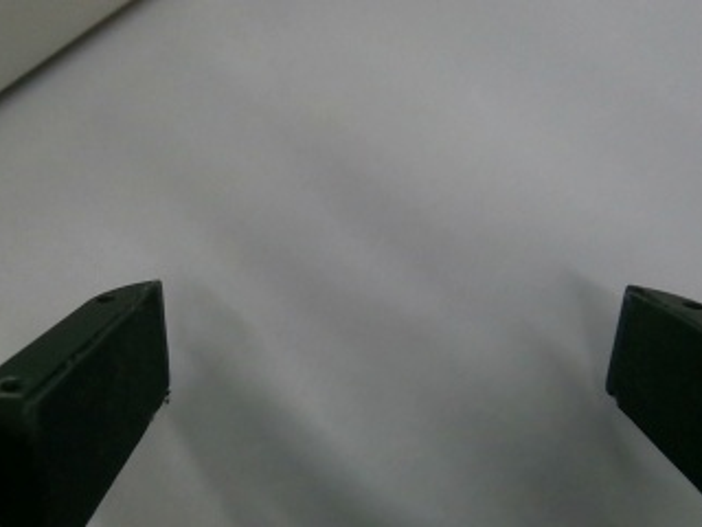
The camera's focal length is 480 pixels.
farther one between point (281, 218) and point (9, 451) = point (281, 218)
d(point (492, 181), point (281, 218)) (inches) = 2.2
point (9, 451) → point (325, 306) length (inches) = 2.8
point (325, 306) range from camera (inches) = 4.5
